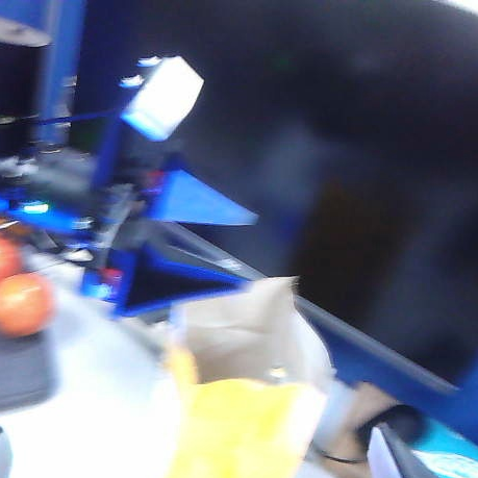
**Question:** gripper pushed 64 millimetres where it points... still short of the bag @ (241, 438)?
**Answer:** Yes

**Question:** Could you tell me the side and height adjustment to line the gripper up with the bag @ (241, 438) in mm? Tell me briefly.
**Answer:** Move 9 millimetres to the right and 210 millimetres down to align with the bag @ (241, 438).

